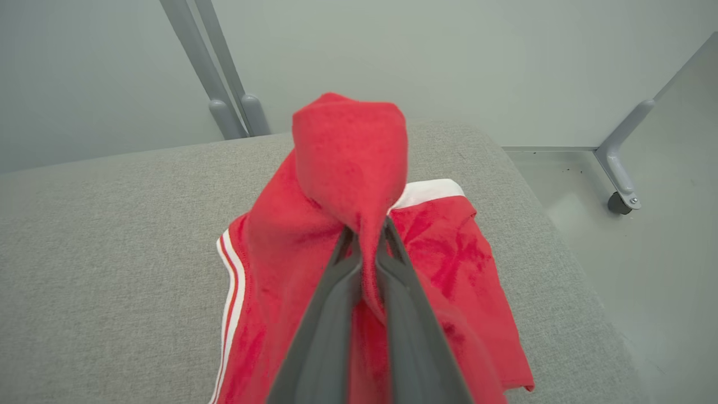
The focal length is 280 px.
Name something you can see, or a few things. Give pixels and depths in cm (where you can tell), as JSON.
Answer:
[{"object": "garment", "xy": [348, 152]}, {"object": "castor leg", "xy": [616, 164], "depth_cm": 77.4}]

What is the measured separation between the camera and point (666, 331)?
603mm

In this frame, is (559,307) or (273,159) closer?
(559,307)

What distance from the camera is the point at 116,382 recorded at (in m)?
0.197

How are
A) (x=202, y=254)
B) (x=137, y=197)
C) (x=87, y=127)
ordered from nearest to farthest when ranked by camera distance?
1. (x=202, y=254)
2. (x=137, y=197)
3. (x=87, y=127)

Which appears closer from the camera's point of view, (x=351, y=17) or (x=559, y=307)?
(x=559, y=307)

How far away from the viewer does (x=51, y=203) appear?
29.4cm

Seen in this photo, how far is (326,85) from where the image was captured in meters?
0.605

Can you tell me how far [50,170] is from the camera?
0.334 meters

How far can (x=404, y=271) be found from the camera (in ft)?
0.251

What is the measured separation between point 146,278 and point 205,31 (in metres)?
0.460

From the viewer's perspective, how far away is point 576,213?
2.557ft

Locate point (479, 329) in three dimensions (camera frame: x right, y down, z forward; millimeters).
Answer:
(88, 94, 201)

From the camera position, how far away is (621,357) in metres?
0.221

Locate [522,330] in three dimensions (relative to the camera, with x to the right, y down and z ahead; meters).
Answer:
(0.136, 0.109, 0.228)

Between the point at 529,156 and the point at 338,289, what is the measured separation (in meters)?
1.006

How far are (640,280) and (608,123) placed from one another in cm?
41.6

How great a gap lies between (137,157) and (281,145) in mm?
191
